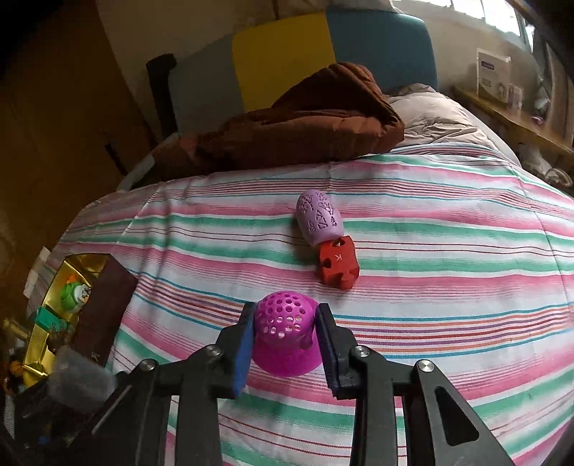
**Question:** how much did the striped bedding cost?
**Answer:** can't tell from the photo

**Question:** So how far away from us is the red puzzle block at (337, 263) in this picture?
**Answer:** 18.6 centimeters

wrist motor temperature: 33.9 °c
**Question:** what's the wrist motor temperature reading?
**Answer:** 33.9 °c

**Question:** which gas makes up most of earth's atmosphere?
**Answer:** nitrogen

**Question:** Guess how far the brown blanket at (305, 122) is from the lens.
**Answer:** 27.5 centimeters

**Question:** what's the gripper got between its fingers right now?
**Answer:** it looks like it's got a bright pink, rounded object with a bumpy top.

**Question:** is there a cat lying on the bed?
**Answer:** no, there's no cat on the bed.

